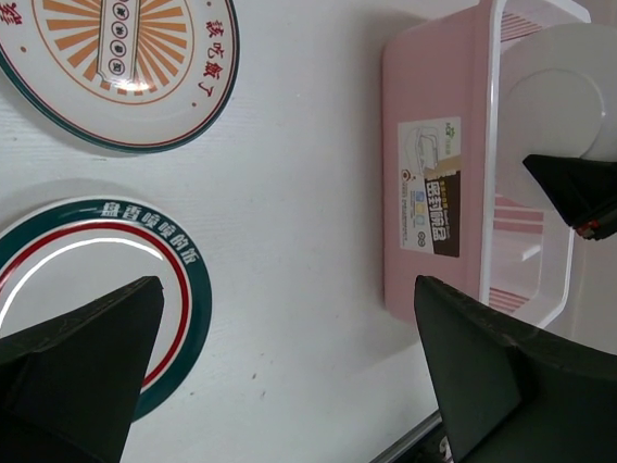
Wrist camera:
How far does the camera sit from the spot at column 20, row 455? Answer in a sentence. The spot at column 20, row 455 lies at roughly 7.5 cm from the camera.
For this image, determine the depth of the spot at column 427, row 434. Answer in a sentence. The spot at column 427, row 434 sits 69.1 cm from the camera.
Check which of the spot at column 571, row 309 and the spot at column 304, row 1 is farther from the camera. Answer in a sentence. Comparing the spot at column 571, row 309 with the spot at column 304, row 1, the object at greater depth is the spot at column 571, row 309.
From the camera, how far is the spot at column 201, row 427? Answer in a sentence. In camera coordinates, the spot at column 201, row 427 has a depth of 38.9 cm.
Estimate depth: the spot at column 518, row 97. Answer in a sentence. The spot at column 518, row 97 sits 42.0 cm from the camera.
Along the viewing direction, how far away is the spot at column 226, row 359? Answer in a sentence. In camera coordinates, the spot at column 226, row 359 has a depth of 40.0 cm.
Let me check the distance from the spot at column 20, row 455 to the spot at column 201, row 427. Answer in a sentence. The Euclidean distance from the spot at column 20, row 455 to the spot at column 201, row 427 measures 34.8 cm.
